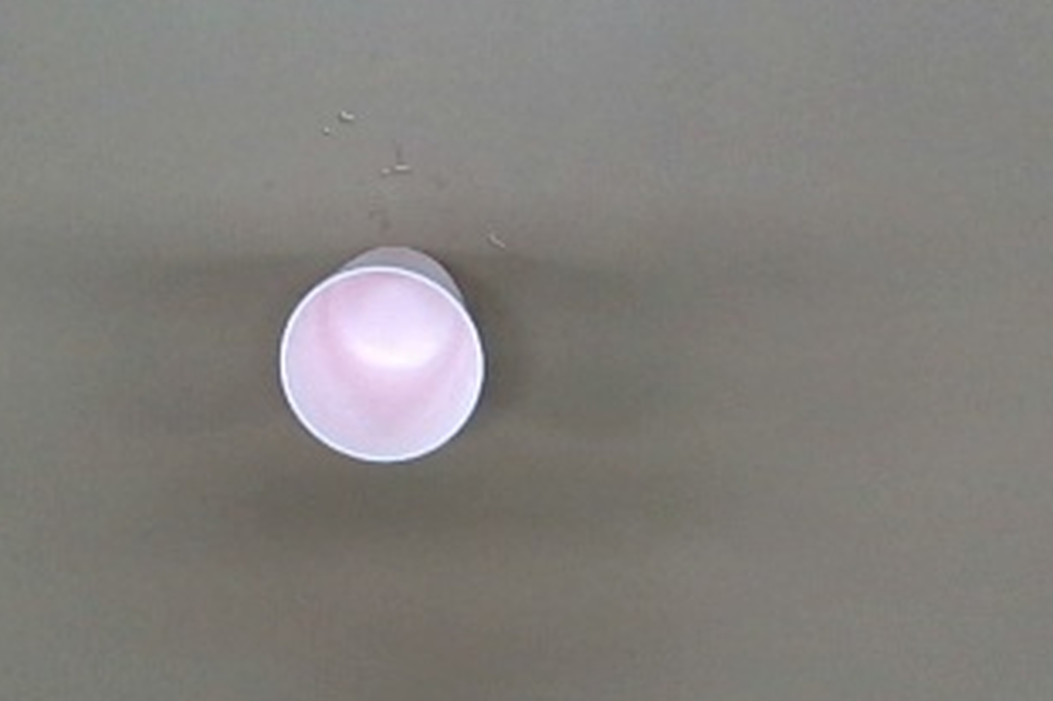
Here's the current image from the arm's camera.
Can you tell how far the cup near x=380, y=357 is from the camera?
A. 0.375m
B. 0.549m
B
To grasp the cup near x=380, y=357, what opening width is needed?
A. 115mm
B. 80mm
B
